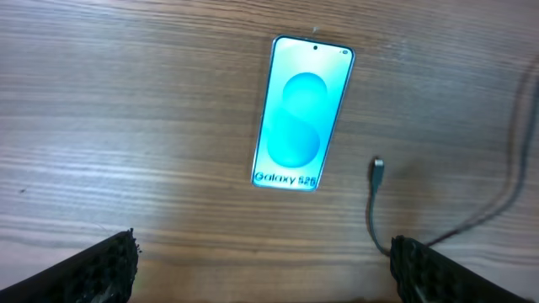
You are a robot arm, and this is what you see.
gripper advance to level with the phone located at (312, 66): 17 cm
gripper aim correction toward the phone: 4 cm to the right, 4 cm up
